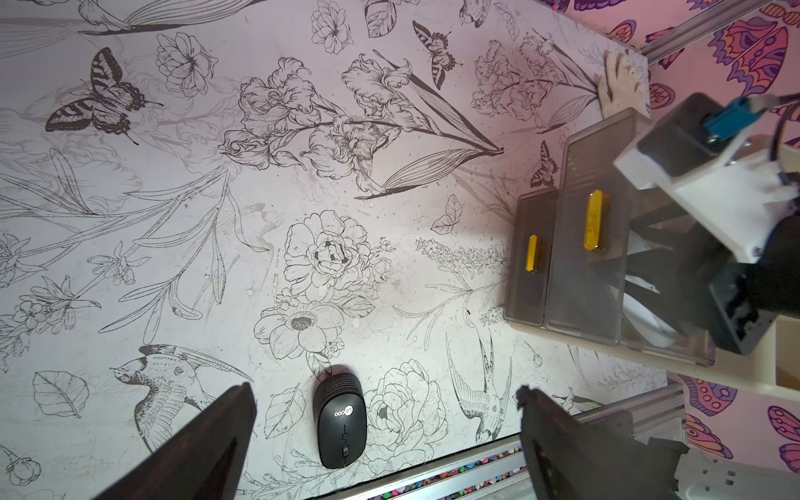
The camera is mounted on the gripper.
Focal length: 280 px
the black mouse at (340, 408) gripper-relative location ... Left by 51 mm, down by 201 mm, forward by 137 mm.
